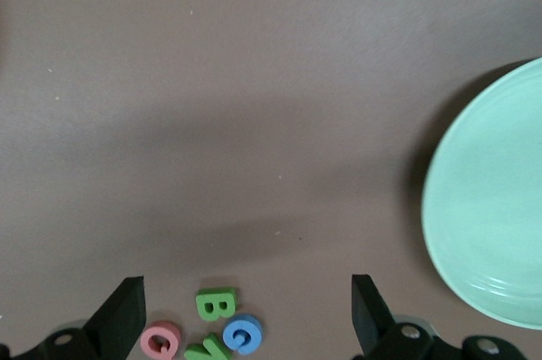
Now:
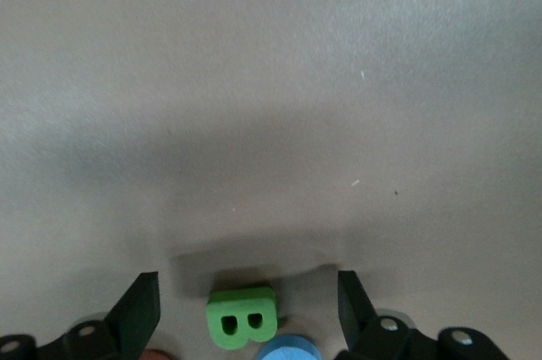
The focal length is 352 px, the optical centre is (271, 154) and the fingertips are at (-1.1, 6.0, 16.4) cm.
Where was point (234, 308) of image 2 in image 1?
[211, 298]
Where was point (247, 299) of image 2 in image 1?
[218, 293]
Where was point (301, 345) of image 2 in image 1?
[249, 320]
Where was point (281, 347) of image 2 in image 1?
[237, 320]
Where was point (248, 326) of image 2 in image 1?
[219, 308]
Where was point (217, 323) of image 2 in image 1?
[202, 306]
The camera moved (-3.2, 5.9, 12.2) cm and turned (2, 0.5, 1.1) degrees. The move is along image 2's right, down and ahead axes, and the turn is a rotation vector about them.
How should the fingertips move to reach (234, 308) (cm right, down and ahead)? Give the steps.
Same point in image 1: (211, 298)
Lens distortion: small
With the camera's turn undone = (211, 298) rotated by (-2, -0.5, -1.1) degrees = (210, 314)
Disparity in x = 210 - 234 = -24 px
Pixels from centre = 210 - 271 = -61 px
Depth = (focal length · move right - pixels from centre · move ahead) / disparity = (352 · (-3.2) - (-61) · 12.2) / (-24) = (-1126.4 - (-744.2)) / (-24) = -382.2 / (-24) = 15.9 cm
Right of the camera = (x - centre x) · depth / focal length = (234 - 271) · 15.9 / 352 = -1.7 cm
Down from the camera = (y - centre y) · depth / focal length = (308 - 154) · 15.9 / 352 = 7.0 cm
Offset = (right, down, depth) - fingertips = (-1.7, 7.0, 15.9) - (-1.1, 6.0, 16.4) = (-0.6, 1.0, -0.5) cm
Between the fingers? maybe
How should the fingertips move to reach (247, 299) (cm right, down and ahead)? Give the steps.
Same point in image 1: (218, 293)
Lens distortion: small
With the camera's turn undone = (218, 293) rotated by (-2, -0.5, -1.1) degrees = (217, 309)
Disparity in x = 217 - 247 = -30 px
Pixels from centre = 217 - 271 = -54 px
Depth = (focal length · move right - pixels from centre · move ahead) / disparity = (352 · (-3.2) - (-54) · 12.2) / (-30) = (-1126.4 - (-658.8)) / (-30) = -467.6 / (-30) = 15.6 cm
Right of the camera = (x - centre x) · depth / focal length = (247 - 271) · 15.6 / 352 = -1.1 cm
Down from the camera = (y - centre y) · depth / focal length = (299 - 154) · 15.6 / 352 = 6.4 cm
Offset = (right, down, depth) - fingertips = (-1.1, 6.4, 15.6) - (-1.1, 6.0, 16.4) = (0.0, 0.4, -0.8) cm
Between the fingers? yes
